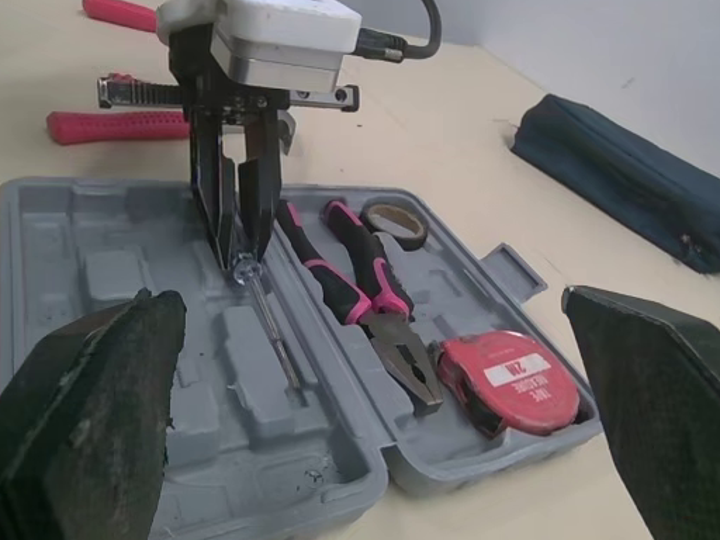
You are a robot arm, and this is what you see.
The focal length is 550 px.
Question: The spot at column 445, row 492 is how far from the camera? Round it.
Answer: Around 8 inches.

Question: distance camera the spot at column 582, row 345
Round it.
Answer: Around 4 inches.

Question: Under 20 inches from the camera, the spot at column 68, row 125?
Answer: Yes.

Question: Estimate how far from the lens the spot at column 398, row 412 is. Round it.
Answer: Around 9 inches.

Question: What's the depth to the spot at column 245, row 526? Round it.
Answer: Around 7 inches.

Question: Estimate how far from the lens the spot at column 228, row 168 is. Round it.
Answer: Around 10 inches.

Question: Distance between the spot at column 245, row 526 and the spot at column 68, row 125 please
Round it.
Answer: Around 10 inches.

